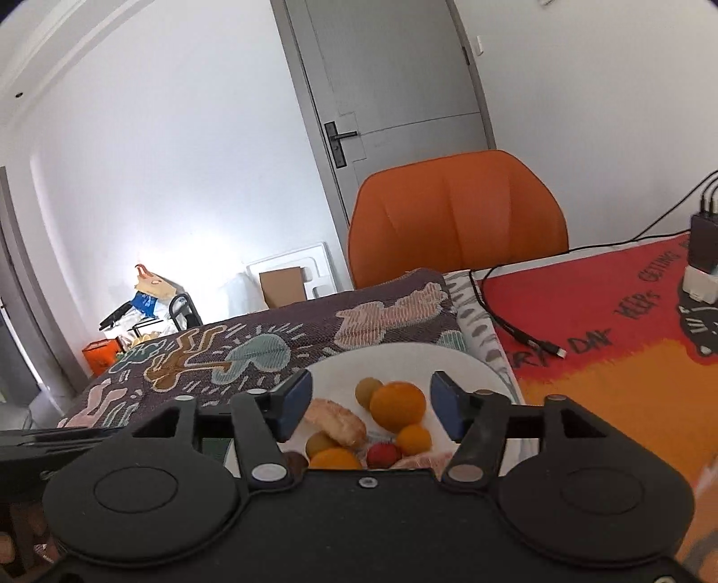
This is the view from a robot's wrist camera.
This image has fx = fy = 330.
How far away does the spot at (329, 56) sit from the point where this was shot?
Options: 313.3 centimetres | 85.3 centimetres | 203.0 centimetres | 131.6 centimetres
131.6 centimetres
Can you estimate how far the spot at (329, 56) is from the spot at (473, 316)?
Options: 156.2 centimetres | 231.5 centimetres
156.2 centimetres
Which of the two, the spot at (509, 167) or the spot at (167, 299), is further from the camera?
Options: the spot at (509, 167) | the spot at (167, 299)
the spot at (167, 299)
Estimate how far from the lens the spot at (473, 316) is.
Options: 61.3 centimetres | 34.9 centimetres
34.9 centimetres
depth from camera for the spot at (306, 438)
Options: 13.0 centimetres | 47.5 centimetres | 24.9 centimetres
24.9 centimetres
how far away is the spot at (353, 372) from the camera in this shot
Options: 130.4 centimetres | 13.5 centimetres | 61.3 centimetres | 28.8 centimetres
28.8 centimetres
